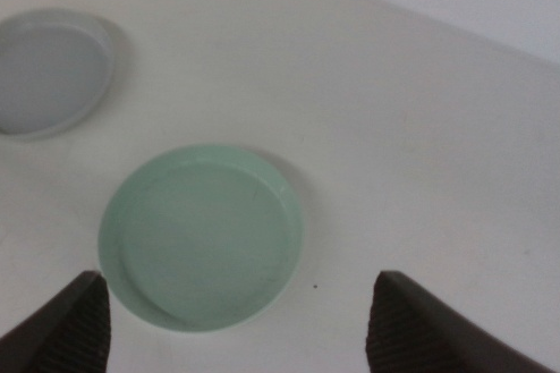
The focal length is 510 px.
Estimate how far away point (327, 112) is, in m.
0.528
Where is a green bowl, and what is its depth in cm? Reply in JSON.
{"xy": [203, 237], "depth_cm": 46.8}
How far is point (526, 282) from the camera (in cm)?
41.9
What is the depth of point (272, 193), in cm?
48.3
